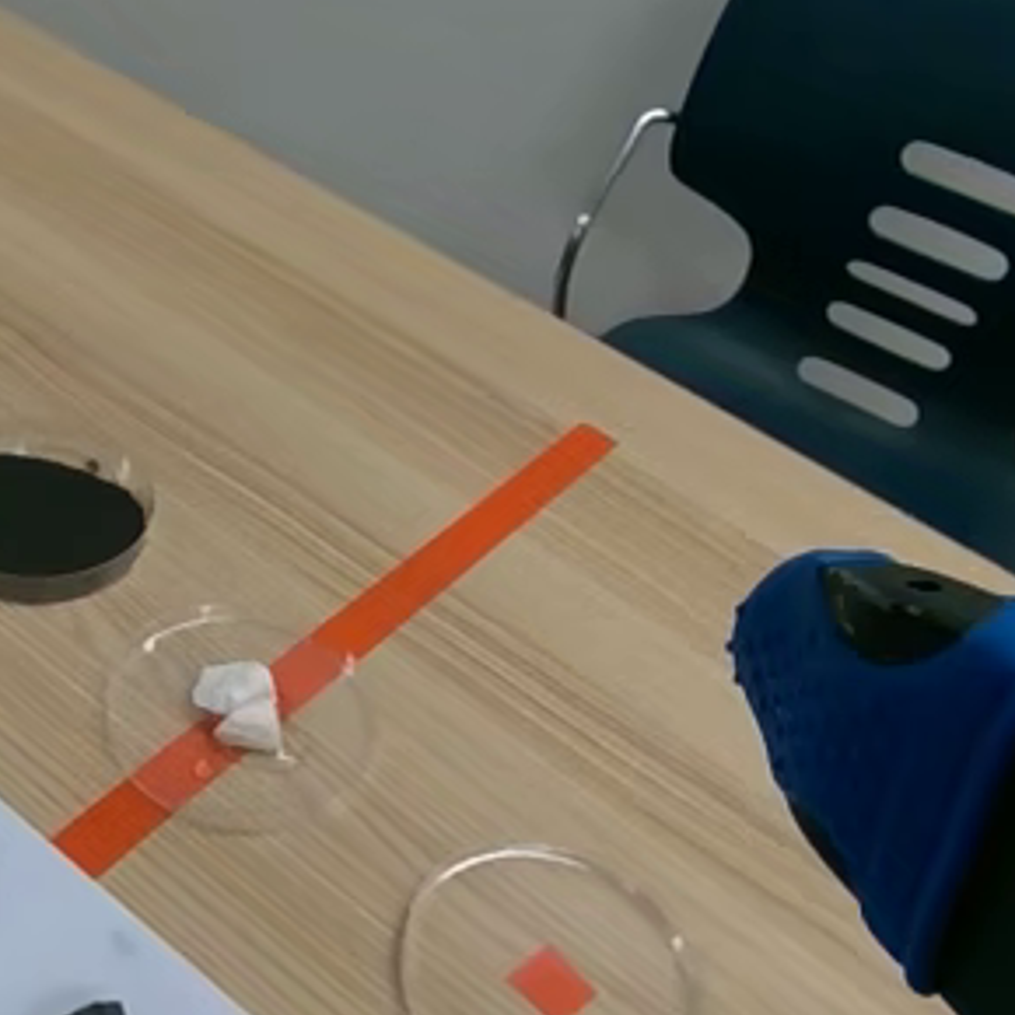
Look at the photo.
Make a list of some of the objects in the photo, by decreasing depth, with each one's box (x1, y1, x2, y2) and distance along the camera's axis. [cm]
clear petri dish: [105, 606, 374, 833], 46.8 cm
white stone: [192, 662, 276, 718], 45.7 cm
white stone: [214, 696, 284, 756], 44.9 cm

